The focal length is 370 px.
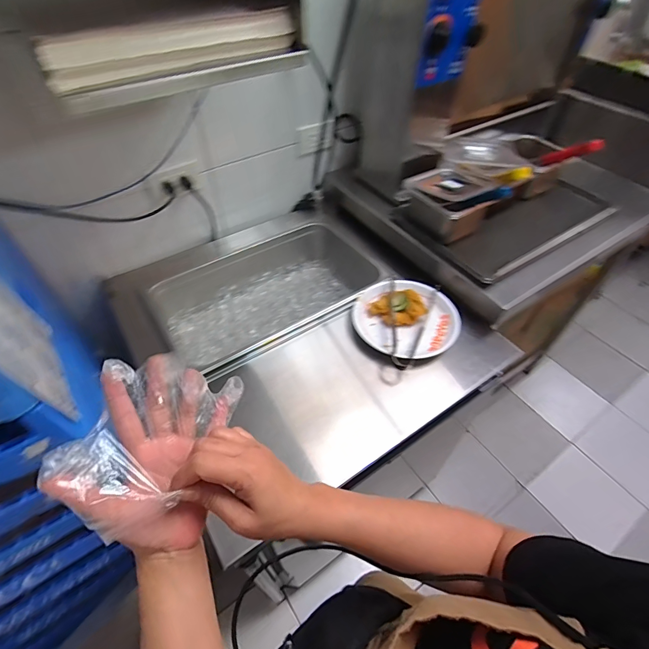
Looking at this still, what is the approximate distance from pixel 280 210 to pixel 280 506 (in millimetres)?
923

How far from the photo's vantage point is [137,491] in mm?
290

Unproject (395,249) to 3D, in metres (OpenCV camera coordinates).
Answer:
(0.187, -0.196, 0.982)

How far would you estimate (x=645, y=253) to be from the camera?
2152 millimetres

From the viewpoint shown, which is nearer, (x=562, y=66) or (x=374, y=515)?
(x=374, y=515)

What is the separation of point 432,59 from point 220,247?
0.68 meters

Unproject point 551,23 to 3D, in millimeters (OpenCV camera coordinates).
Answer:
(564, -748, 930)

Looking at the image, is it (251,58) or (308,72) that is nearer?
(251,58)

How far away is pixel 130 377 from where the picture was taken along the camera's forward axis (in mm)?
319

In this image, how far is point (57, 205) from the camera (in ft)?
2.46

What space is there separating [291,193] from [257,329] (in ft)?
1.37

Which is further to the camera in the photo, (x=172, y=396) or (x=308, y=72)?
(x=308, y=72)

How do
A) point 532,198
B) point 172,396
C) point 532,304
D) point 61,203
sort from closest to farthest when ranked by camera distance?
point 172,396 → point 61,203 → point 532,198 → point 532,304

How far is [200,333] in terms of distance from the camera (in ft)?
3.05

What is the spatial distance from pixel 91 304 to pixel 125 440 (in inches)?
29.18

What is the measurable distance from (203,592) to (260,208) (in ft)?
3.02

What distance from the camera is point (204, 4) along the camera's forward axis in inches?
19.63

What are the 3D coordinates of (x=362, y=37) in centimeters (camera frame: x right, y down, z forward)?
(8.2, -62.9, 81.8)

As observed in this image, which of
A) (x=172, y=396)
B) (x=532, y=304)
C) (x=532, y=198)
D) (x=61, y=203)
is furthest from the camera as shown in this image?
(x=532, y=304)

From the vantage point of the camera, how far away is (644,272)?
184.8 cm

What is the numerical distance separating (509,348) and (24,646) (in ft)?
4.29

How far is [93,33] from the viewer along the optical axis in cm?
41.8

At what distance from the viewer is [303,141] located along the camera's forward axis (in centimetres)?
95.5
